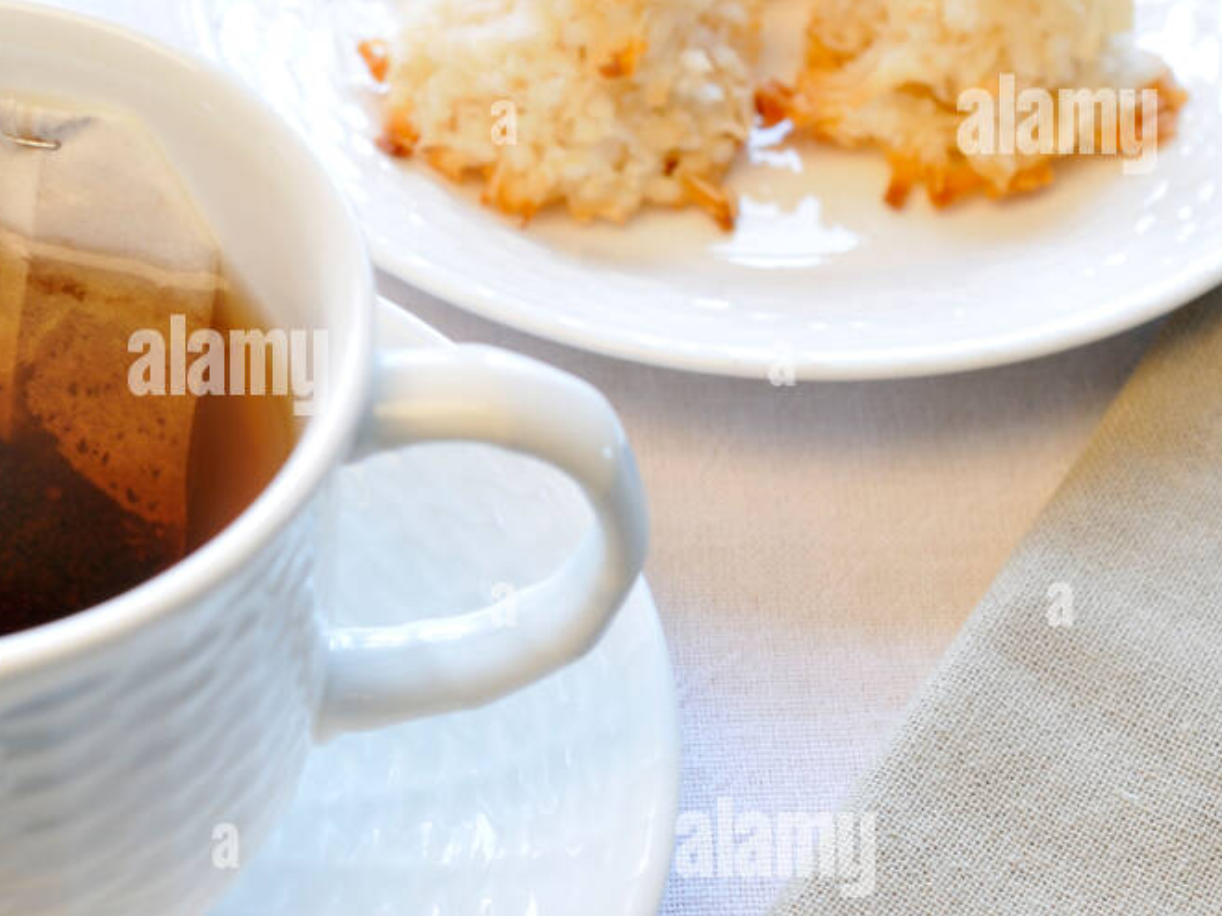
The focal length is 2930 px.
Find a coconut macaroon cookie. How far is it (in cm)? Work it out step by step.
Location: (978, 41)
Endpoints: (809, 23), (1171, 75)
Size in the image = √((1171 − 809)² + (75 − 23)²) = 366 px
Real size ≈ 4.9 cm
Distance from the camera = focal length × real size ÷ size in the image = 2930 × 4.9 ÷ 366 = 39.2 cm
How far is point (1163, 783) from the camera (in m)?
0.299
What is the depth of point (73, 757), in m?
0.240
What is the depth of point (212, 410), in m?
0.292
